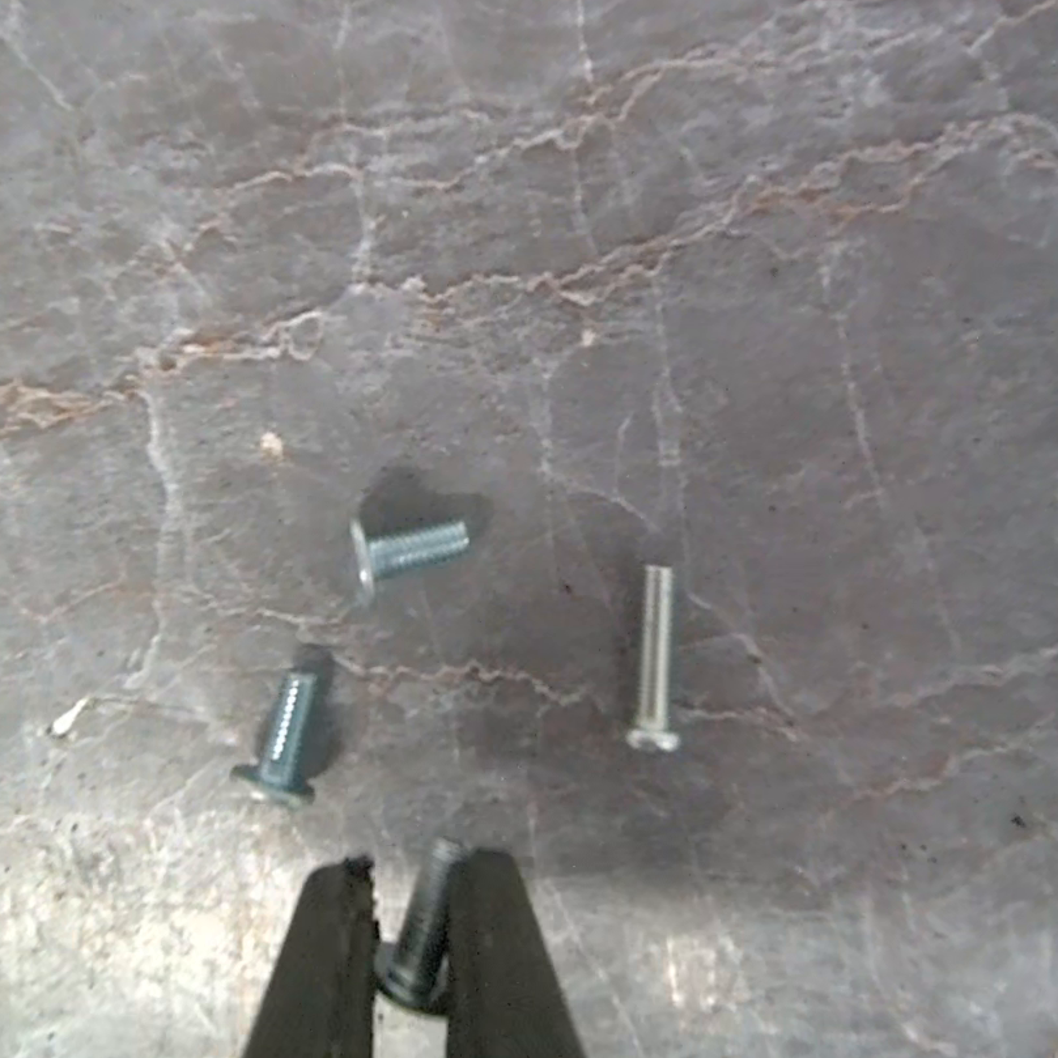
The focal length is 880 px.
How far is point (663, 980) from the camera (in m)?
0.120
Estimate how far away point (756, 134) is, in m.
0.115
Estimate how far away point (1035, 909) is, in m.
0.115
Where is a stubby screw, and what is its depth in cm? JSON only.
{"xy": [389, 553], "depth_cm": 11.8}
